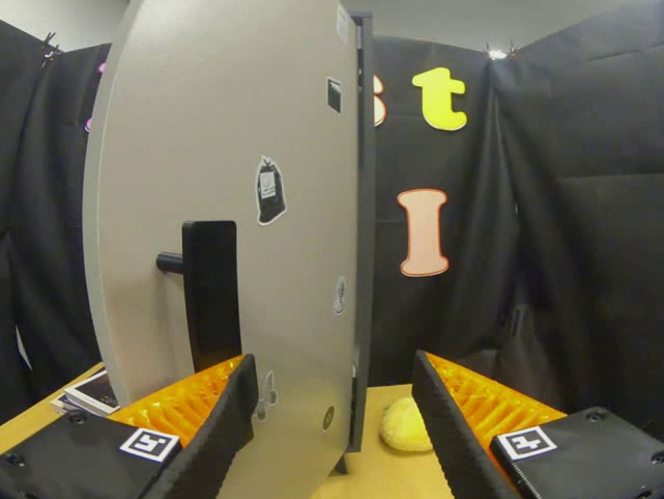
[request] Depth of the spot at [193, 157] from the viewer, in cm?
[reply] About 15.1 cm from the camera.
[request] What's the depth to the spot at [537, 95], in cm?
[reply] Somewhere near 75.2 cm.
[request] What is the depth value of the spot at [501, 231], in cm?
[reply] That's 90.1 cm.
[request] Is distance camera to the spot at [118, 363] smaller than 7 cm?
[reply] No
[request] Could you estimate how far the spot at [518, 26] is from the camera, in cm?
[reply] Approximately 87.8 cm.
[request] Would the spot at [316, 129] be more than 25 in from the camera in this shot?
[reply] No
